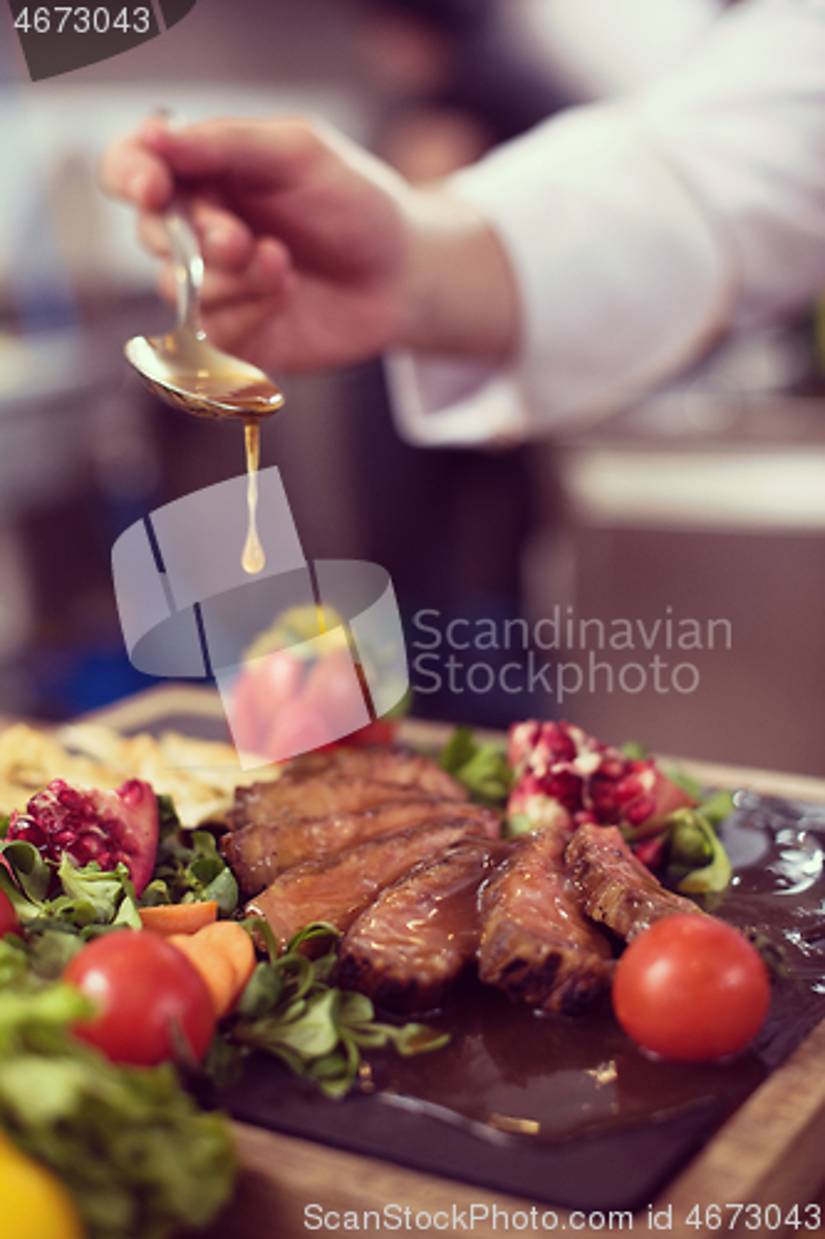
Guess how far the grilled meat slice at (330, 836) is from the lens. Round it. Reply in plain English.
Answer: The grilled meat slice at (330, 836) sits about 48 cm away.
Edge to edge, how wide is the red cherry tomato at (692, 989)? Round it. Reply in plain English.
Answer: Close to 3 cm.
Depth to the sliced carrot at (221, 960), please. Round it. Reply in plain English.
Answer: 41 cm from the camera.
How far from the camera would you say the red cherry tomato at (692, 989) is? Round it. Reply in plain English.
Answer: 39 cm from the camera.
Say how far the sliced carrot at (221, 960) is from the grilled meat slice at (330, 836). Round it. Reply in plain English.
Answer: About 8 cm.
